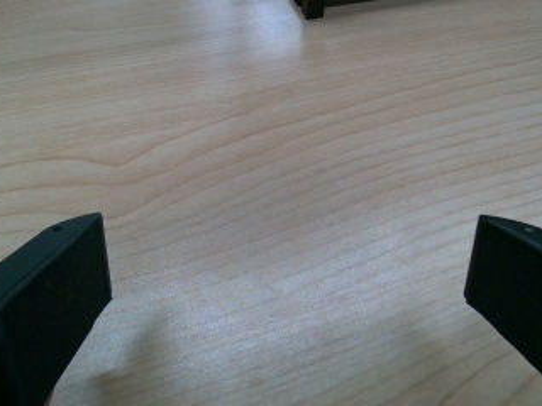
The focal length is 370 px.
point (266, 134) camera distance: 14.9 cm
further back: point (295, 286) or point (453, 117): point (453, 117)
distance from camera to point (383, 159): 14.2 cm
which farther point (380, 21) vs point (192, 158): point (380, 21)
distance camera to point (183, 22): 19.8 cm
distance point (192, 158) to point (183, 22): 10.1 cm
